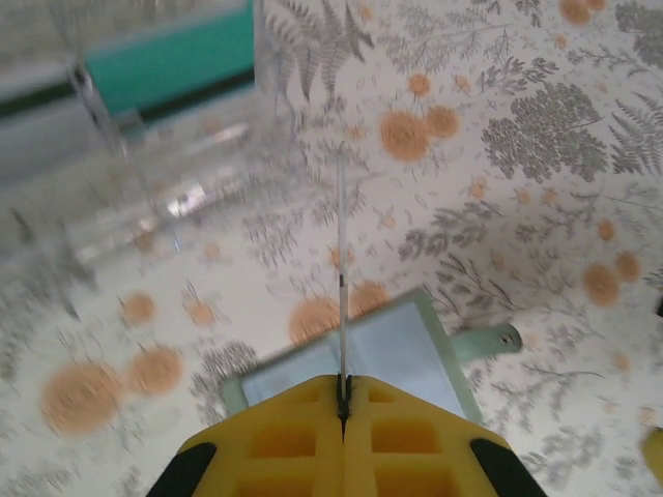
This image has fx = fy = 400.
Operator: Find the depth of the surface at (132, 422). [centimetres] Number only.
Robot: 23
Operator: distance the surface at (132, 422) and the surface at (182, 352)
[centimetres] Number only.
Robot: 5
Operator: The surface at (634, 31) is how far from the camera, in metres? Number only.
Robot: 0.46
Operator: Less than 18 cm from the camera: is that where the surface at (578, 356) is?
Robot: No
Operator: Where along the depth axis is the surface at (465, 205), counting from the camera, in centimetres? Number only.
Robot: 34
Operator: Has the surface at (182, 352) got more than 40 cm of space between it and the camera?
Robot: No
